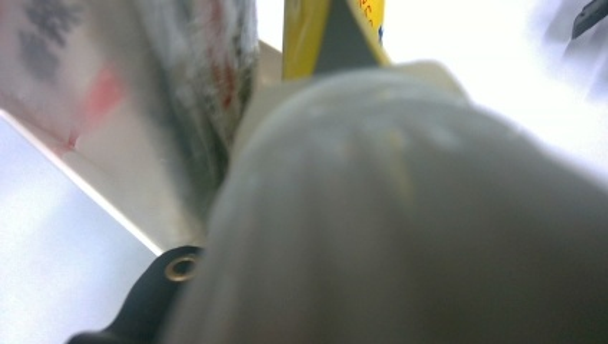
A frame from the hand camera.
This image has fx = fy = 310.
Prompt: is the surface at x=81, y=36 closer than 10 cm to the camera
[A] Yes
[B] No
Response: [B] No

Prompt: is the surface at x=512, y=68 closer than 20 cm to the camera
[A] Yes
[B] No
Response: [B] No

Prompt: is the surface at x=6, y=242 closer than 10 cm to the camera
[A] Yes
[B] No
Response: [B] No

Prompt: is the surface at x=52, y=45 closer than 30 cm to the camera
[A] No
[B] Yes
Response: [B] Yes

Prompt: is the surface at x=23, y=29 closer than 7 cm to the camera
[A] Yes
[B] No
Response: [B] No

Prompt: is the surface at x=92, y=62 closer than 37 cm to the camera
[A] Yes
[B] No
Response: [A] Yes

